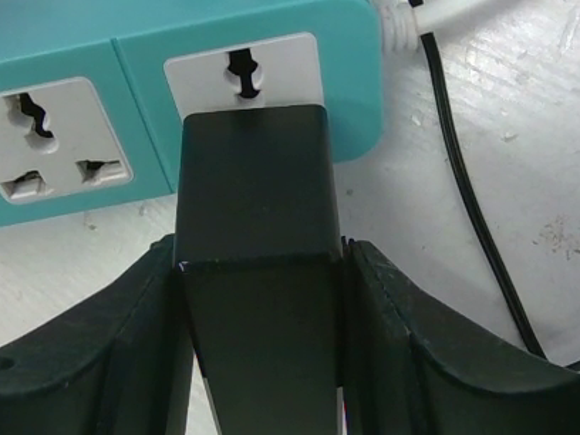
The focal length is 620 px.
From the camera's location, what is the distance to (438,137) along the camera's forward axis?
6.82 inches

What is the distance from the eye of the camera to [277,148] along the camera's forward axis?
12.9 centimetres

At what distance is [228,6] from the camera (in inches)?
5.00

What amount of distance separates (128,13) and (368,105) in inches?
2.27

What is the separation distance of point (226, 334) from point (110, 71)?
0.060 m

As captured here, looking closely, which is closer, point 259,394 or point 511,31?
point 259,394

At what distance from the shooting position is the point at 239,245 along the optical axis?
0.112 meters

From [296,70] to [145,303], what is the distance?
62mm

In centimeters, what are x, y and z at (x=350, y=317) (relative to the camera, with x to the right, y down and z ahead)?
(1.2, 1.9, 12.3)

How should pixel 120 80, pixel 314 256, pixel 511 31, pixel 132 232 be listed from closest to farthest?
1. pixel 314 256
2. pixel 120 80
3. pixel 511 31
4. pixel 132 232

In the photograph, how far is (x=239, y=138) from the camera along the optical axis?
13.1 cm

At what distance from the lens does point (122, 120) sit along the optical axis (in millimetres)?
138

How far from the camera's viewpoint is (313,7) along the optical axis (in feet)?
0.411

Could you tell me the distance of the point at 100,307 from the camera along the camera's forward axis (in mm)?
97

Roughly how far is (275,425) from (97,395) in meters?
0.082

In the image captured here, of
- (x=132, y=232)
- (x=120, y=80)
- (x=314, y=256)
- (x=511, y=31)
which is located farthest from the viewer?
(x=132, y=232)

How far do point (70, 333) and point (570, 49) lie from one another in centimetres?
14.1

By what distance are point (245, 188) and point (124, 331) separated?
4.3 centimetres

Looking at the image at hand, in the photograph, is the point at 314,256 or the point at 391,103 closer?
the point at 314,256

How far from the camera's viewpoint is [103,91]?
0.435ft

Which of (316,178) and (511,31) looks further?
(511,31)

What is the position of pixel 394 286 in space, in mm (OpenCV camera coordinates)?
(18, 12, 109)

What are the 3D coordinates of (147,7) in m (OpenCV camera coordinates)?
(-0.031, -0.046, 0.131)
